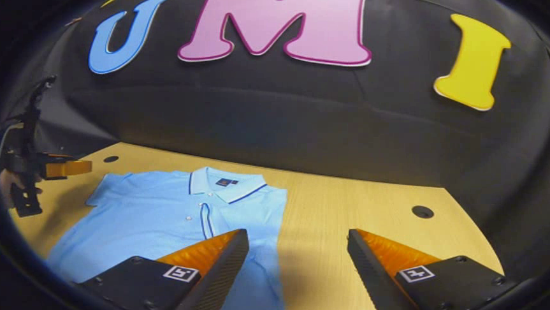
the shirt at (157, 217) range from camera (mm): 297
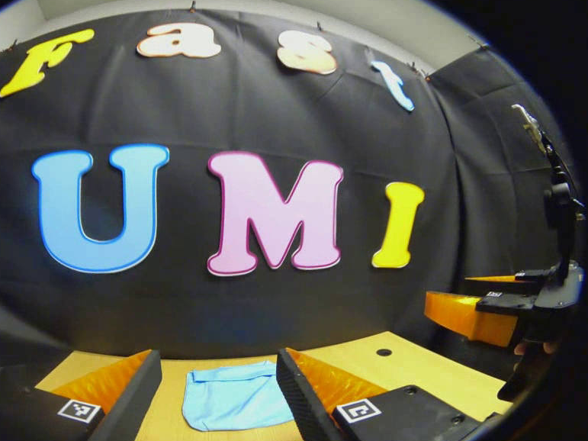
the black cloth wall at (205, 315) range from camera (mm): 522
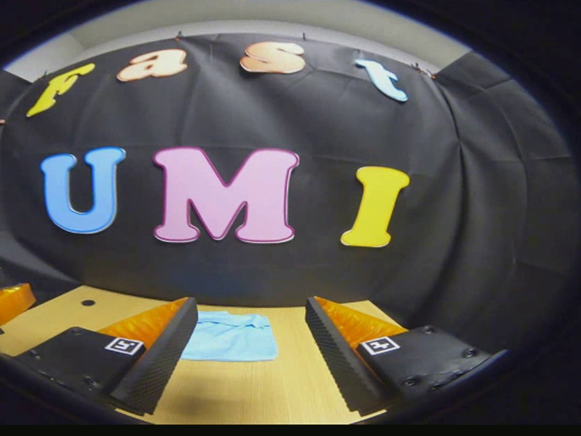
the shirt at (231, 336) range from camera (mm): 493
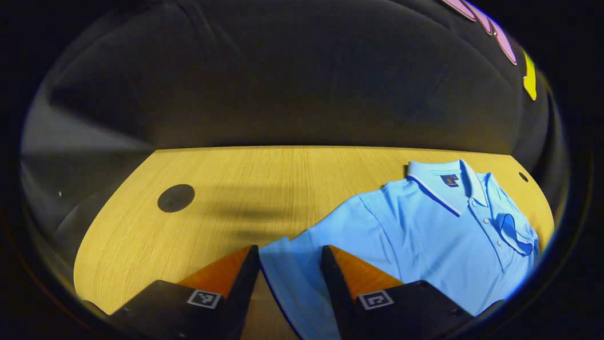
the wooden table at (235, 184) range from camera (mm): 209
